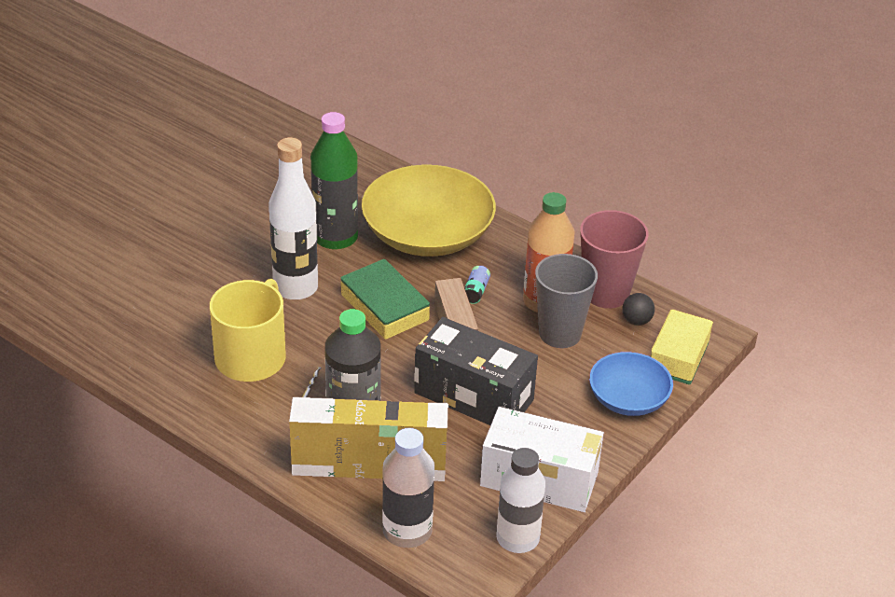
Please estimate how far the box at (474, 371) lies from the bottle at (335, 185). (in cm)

37cm

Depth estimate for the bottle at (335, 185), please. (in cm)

208cm

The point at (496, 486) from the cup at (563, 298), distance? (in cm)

27cm

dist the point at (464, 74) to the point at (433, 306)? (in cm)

171cm

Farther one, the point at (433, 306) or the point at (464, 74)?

the point at (464, 74)

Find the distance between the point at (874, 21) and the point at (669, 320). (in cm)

220cm

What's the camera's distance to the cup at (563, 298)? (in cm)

195cm

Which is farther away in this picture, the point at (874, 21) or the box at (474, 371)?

the point at (874, 21)

